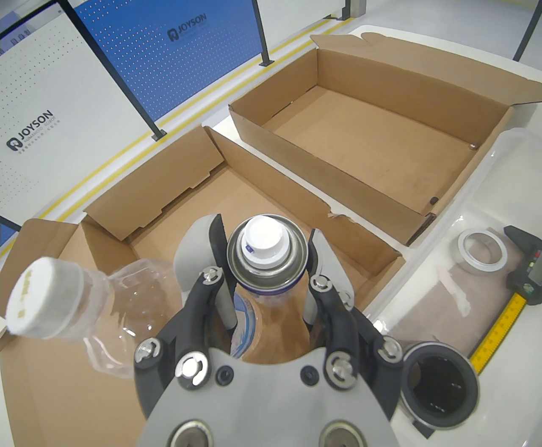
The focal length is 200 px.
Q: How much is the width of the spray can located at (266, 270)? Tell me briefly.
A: My estimate is 4.4 centimeters.
